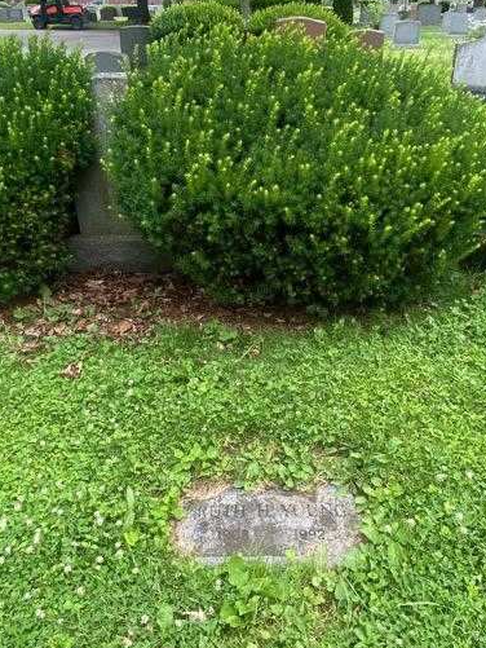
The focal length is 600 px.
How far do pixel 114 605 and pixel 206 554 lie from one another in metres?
0.40

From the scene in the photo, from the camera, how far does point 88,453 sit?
286 cm

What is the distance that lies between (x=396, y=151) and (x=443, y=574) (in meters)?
2.27

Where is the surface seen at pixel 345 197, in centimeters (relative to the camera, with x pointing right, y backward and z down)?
(57, -333, -69)

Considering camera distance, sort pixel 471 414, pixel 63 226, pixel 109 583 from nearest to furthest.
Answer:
pixel 109 583 < pixel 471 414 < pixel 63 226

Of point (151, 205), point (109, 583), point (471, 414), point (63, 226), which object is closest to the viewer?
point (109, 583)

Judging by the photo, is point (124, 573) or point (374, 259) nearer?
point (124, 573)

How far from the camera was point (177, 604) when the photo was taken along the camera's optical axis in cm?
217

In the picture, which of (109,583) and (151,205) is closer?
(109,583)

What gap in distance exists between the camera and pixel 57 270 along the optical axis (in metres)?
4.29

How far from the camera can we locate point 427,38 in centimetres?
2303

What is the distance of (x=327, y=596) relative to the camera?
7.15 feet

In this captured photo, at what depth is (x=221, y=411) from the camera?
305 centimetres

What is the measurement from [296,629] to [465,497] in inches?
36.7

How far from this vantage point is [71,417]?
3103 millimetres

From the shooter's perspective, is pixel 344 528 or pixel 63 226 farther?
pixel 63 226

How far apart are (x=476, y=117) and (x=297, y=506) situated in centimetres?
302

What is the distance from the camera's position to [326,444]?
9.24ft

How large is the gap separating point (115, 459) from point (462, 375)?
73.5 inches

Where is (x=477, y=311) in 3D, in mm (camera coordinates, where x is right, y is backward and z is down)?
(1502, -3786, -74)

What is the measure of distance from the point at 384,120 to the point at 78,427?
255 cm

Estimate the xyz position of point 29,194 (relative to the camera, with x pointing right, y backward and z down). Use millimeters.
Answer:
(-1323, -3835, -791)

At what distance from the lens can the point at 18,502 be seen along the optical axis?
261 centimetres
